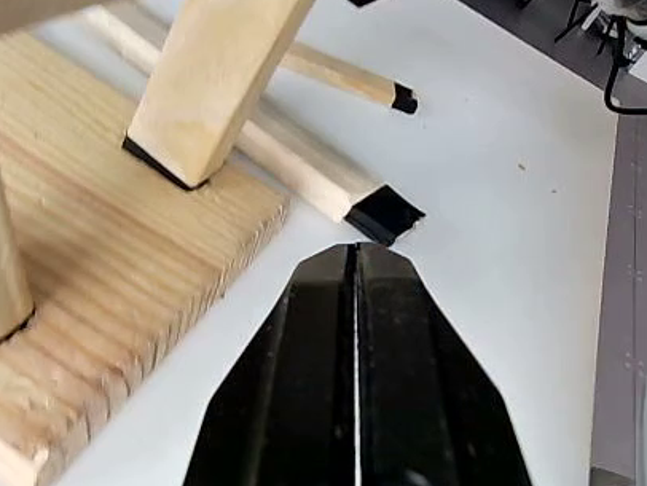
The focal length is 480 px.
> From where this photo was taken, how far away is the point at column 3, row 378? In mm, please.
approx. 140 millimetres
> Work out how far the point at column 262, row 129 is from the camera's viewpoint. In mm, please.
approx. 265 millimetres
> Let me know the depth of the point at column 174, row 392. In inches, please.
approx. 6.9 inches
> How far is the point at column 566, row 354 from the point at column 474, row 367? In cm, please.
approx. 22.4 centimetres
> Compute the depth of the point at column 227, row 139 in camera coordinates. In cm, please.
approx. 20.4 centimetres
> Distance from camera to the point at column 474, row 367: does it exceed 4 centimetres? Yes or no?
yes
